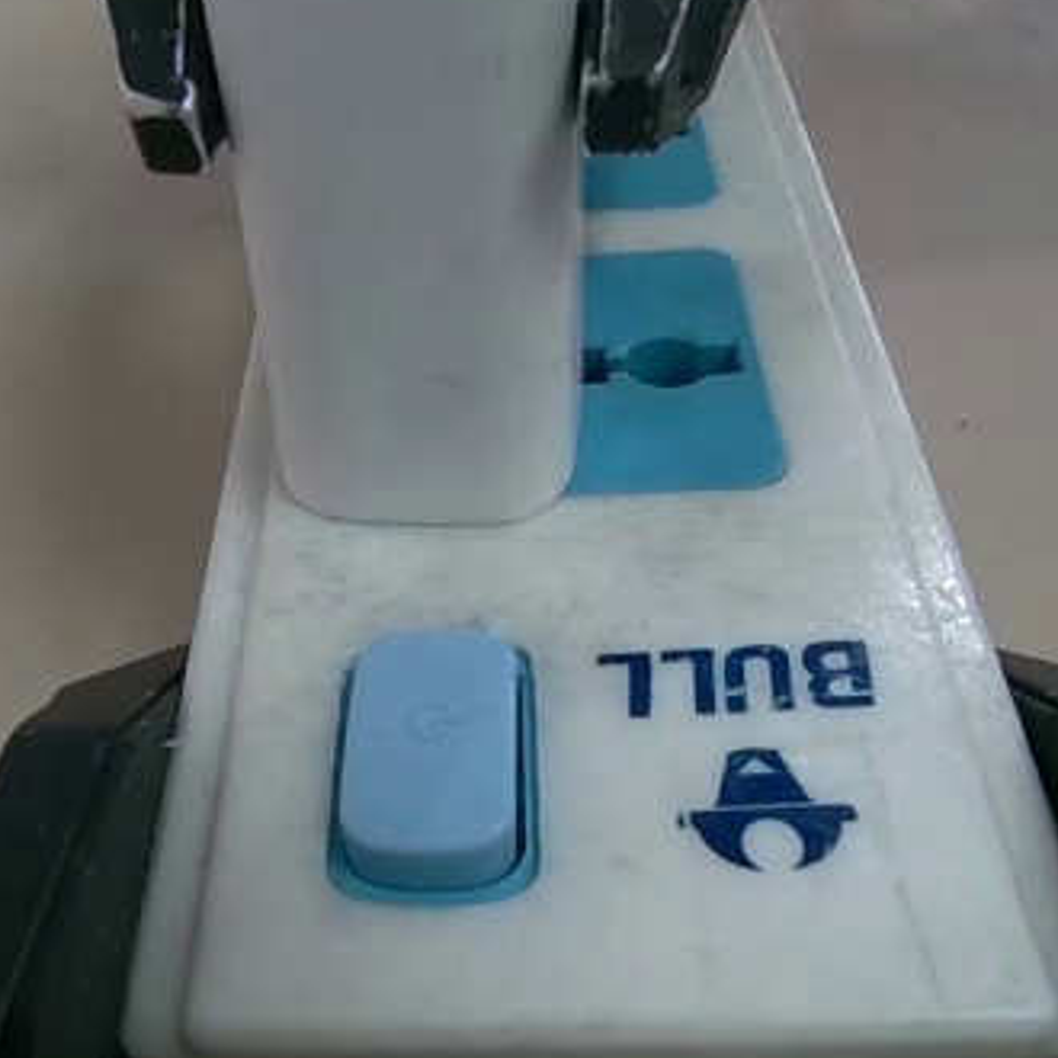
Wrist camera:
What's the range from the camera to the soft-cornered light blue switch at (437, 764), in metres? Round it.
0.08
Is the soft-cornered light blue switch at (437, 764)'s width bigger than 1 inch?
no
